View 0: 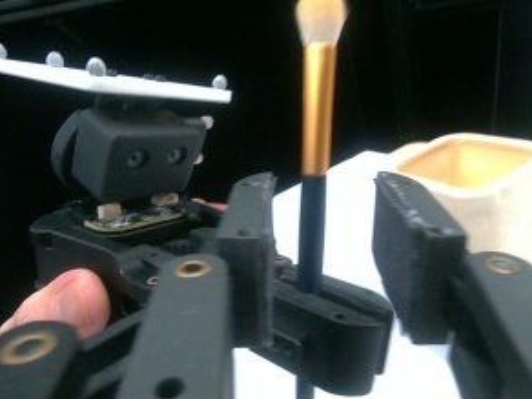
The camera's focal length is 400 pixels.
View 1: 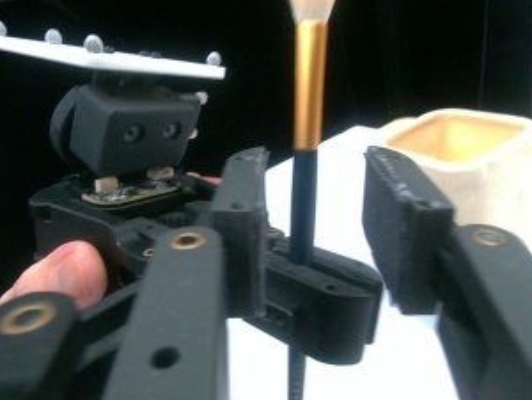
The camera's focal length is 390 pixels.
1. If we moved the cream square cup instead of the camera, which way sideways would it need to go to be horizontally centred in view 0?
left
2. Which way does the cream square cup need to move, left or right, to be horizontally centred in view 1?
left
